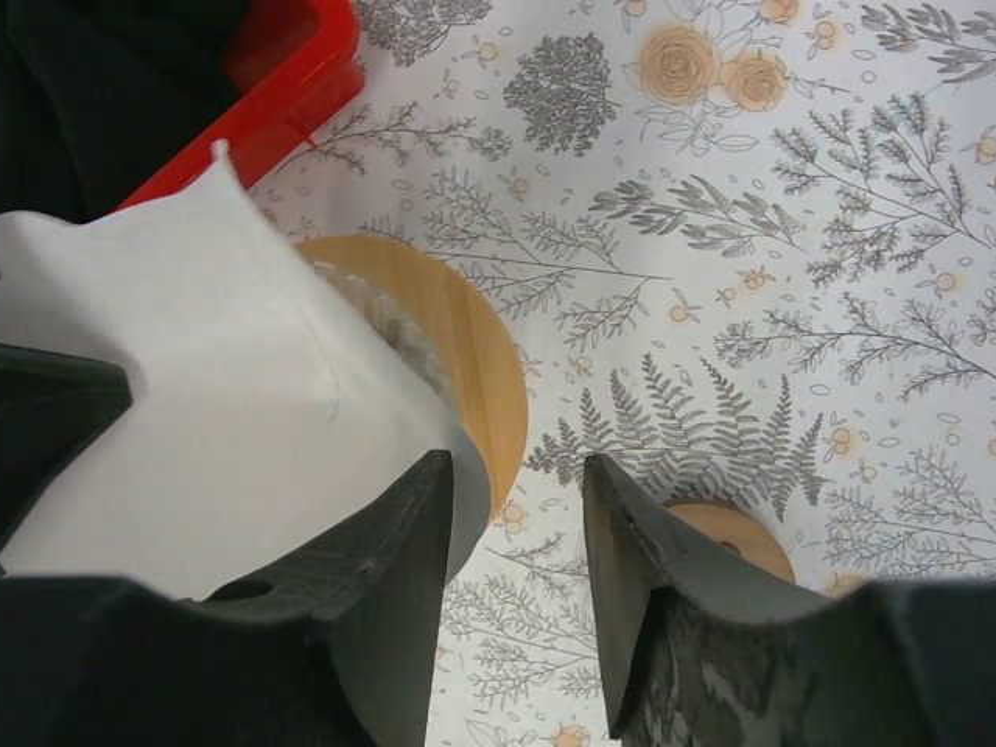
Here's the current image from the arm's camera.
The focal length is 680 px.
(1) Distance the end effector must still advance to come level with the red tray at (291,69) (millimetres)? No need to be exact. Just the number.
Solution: 202
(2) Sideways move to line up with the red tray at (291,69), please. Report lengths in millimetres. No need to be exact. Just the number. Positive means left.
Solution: 96
